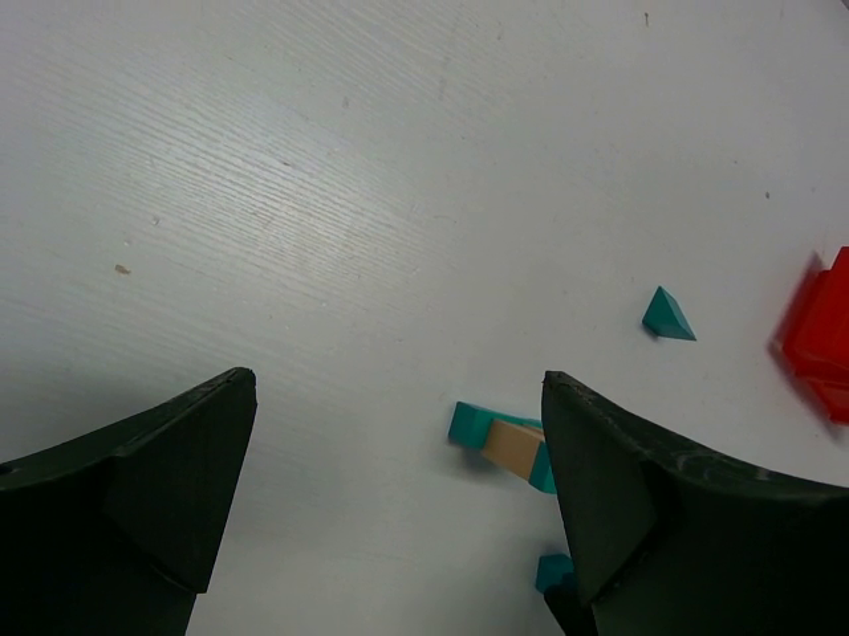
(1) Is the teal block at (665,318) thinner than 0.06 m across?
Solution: yes
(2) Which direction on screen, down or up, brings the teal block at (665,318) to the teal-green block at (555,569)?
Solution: down
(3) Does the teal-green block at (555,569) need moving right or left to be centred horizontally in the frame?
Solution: left
